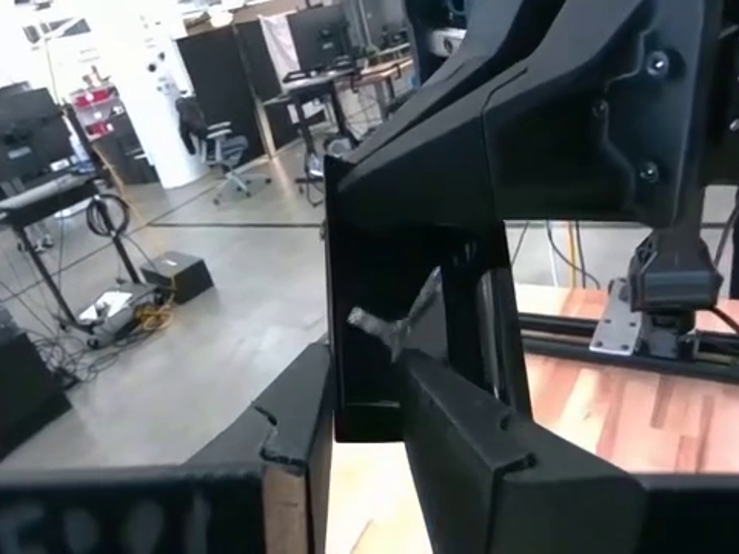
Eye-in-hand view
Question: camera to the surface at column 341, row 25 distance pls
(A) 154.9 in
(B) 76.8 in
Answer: A

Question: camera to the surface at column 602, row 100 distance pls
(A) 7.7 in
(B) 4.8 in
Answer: B

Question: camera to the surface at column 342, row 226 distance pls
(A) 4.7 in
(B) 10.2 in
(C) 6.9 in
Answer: A

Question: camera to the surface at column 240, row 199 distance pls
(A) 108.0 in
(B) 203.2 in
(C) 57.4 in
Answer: B

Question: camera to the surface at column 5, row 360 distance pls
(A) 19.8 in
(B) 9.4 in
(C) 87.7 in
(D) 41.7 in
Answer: C

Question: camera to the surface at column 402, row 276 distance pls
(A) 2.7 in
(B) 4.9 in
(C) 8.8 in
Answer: B

